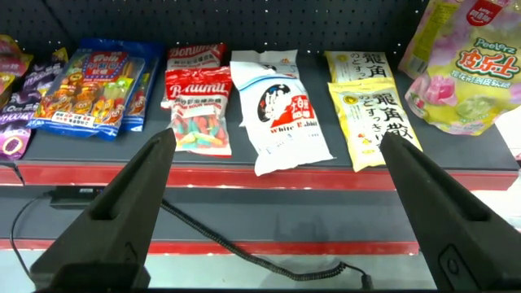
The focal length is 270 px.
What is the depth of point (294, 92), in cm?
45.1
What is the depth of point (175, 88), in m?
0.498
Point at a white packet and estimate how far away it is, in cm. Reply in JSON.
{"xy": [281, 122], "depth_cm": 44.5}
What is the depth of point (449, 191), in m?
0.088
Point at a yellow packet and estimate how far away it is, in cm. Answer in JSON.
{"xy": [371, 114], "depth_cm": 47.7}
